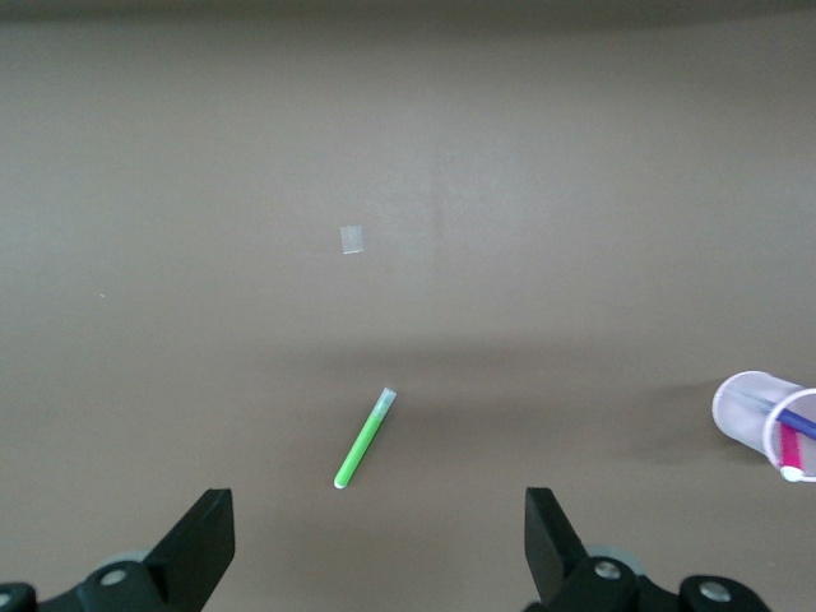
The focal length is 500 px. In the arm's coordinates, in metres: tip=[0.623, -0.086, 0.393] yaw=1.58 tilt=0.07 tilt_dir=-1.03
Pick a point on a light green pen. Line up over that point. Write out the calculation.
Light green pen: at (365, 439)
Going straight down, the gripper lands at: (424, 322)
Gap right in the picture ≈ -0.072 m
Gap up in the picture ≈ -0.135 m
Picture right, in the arm's axes = (cos(yaw), sin(yaw)) = (cos(1.58), sin(1.58)) = (-0.009, 1.000)
Picture up, in the arm's axes = (-sin(yaw), cos(yaw)) = (-1.000, -0.009)
Move = gap right × picture right + gap up × picture up = -0.072 × (-0.009, 1.000) + (-0.135) × (-1.000, -0.009) = (0.136, -0.071) m
Target = tip + move = (0.623, -0.086) + (0.136, -0.071) = (0.759, -0.157) m
Distance to move = √(0.136² + (-0.071)²) = 0.153 m
Lined up already (within 0.02 m)? 0.153 ≥ 0.02, so no
